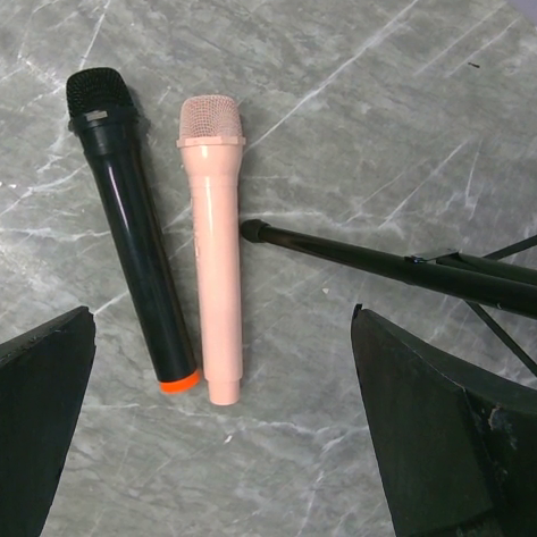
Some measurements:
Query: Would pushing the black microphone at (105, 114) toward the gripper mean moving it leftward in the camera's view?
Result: no
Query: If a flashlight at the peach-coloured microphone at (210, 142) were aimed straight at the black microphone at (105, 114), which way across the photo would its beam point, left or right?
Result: left
